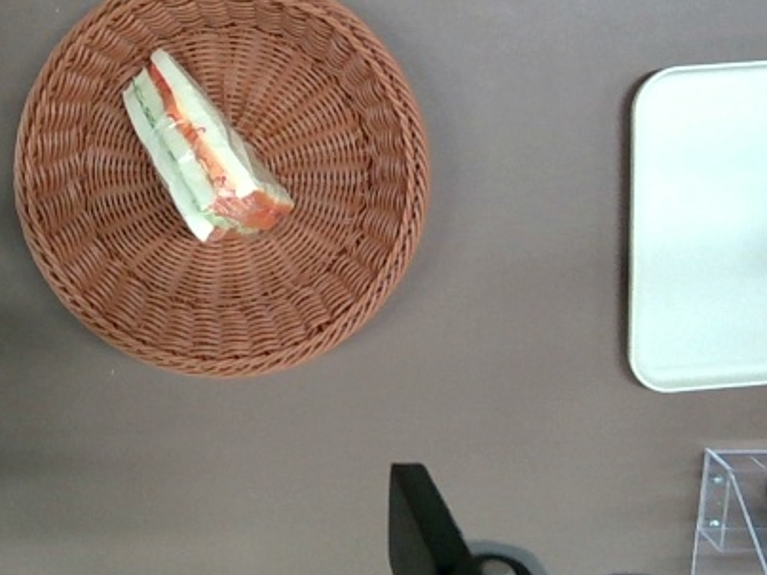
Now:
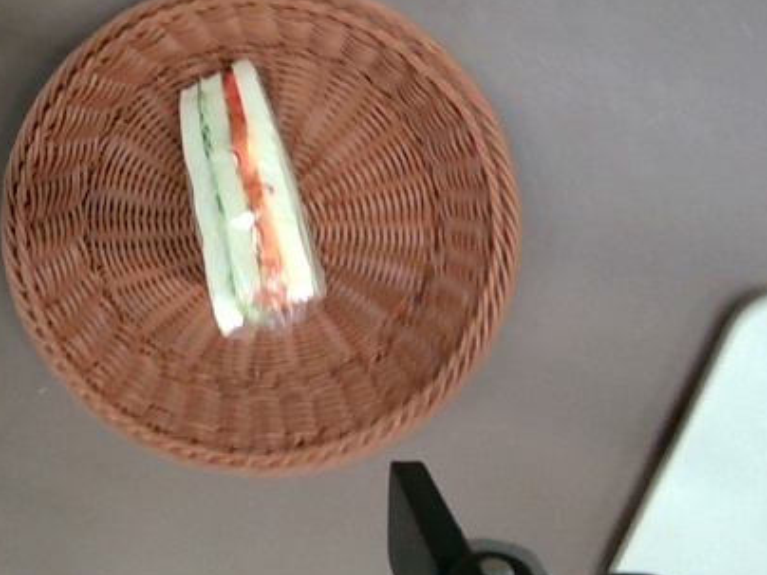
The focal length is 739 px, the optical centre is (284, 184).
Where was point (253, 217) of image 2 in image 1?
[193, 151]
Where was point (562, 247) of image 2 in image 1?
[469, 101]
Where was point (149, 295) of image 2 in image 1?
[162, 261]
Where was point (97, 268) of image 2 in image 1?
[116, 256]
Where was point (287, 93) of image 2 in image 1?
[202, 63]
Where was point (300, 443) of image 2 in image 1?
[319, 328]
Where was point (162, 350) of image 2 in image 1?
[189, 301]
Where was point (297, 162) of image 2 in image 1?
[229, 112]
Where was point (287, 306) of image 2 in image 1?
[240, 203]
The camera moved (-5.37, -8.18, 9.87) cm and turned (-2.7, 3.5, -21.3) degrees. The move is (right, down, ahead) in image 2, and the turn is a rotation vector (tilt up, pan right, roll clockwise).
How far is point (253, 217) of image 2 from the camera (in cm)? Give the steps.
Match in image 1: (193, 151)
Lens distortion: small
Without the rotation = (193, 151) rotated by (2.7, -3.5, 21.3) degrees = (172, 77)
Disparity in y = 77 - 217 = -140 px
Pixels from centre = 77 - 184 = -107 px
Depth = (focal length * move down - pixels from centre * move ahead) / disparity = (739 * (-8.18) - (-107) * 9.87) / (-140) = (-6045.02 - (-1056.09)) / (-140) = -4988.93 / (-140) = 35.6 cm
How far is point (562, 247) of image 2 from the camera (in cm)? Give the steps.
Match in image 1: (469, 101)
Lens distortion: small
Without the rotation = (469, 101) rotated by (2.7, -3.5, 21.3) degrees = (447, 132)
Disparity in x = 447 - 562 = -115 px
Pixels from centre = 447 - 284 = 163 px
Depth = (focal length * move right - pixels from centre * move ahead) / disparity = (739 * (-5.37) - 163 * 9.87) / (-115) = (-3968.43 - 1608.81) / (-115) = -5577.24 / (-115) = 48.5 cm
